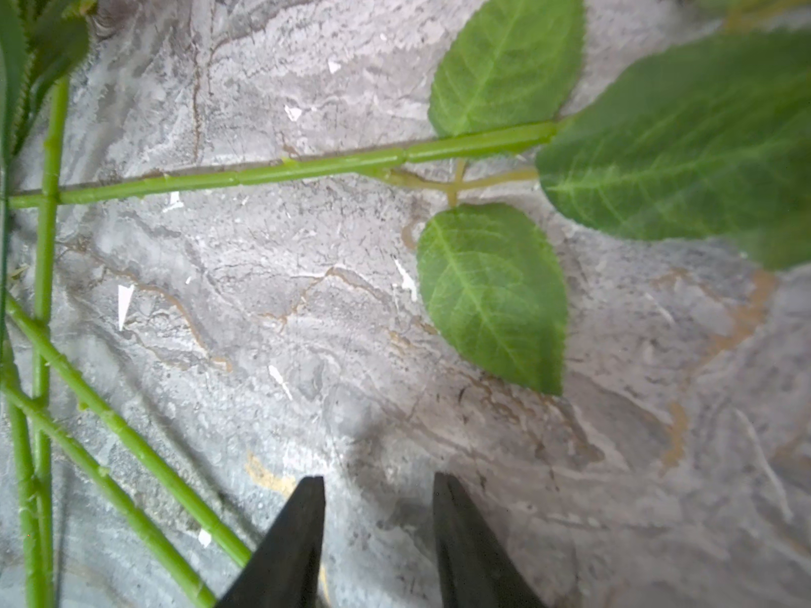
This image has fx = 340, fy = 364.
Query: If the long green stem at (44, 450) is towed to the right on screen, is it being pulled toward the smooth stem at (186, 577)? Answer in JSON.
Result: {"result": "yes"}
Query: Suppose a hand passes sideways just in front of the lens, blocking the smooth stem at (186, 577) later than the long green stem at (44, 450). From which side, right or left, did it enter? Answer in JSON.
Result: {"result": "left"}
